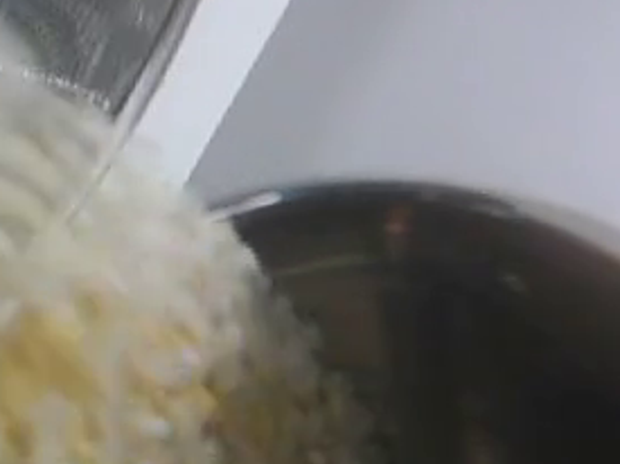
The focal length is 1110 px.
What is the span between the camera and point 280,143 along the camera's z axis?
2.946 feet

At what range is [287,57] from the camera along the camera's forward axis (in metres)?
0.909

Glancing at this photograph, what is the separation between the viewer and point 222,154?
904mm

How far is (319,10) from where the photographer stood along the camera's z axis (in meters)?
0.911

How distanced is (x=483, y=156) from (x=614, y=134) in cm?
10.4

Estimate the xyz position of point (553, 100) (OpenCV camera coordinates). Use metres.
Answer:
(0.193, -0.105, 0.870)

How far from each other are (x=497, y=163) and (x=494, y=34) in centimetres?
10.4

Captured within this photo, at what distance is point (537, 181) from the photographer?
86.2cm

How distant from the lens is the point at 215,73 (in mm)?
411

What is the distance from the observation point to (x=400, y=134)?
887mm

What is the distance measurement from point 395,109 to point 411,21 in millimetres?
73

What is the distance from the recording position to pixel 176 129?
0.405 meters

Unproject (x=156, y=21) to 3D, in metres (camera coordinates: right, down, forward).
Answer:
(-0.031, -0.043, 0.233)

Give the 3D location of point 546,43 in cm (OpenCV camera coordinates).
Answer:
(18.8, -15.0, 87.7)

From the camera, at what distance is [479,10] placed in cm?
89.0
